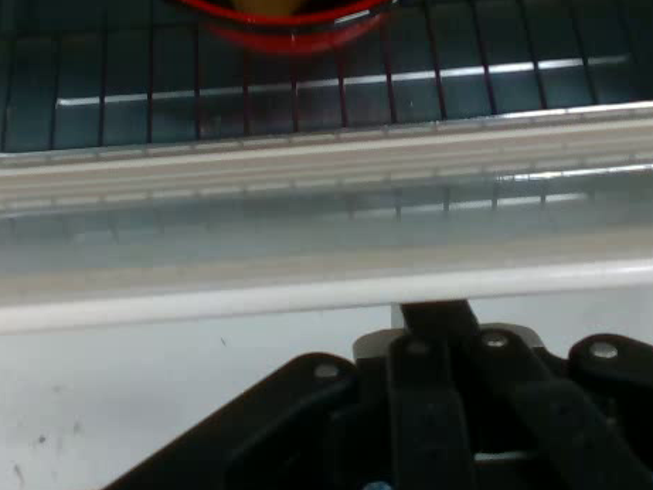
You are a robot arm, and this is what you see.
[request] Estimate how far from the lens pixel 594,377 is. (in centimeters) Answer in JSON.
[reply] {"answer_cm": 14.2}
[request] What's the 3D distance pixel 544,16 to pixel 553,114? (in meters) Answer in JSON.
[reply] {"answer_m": 0.075}
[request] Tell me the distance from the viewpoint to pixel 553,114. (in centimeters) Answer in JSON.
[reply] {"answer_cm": 41.4}
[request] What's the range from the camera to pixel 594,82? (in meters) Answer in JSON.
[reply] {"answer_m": 0.440}
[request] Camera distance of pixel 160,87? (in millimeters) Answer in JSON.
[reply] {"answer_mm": 445}
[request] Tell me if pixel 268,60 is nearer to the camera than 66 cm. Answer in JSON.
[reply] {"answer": true}
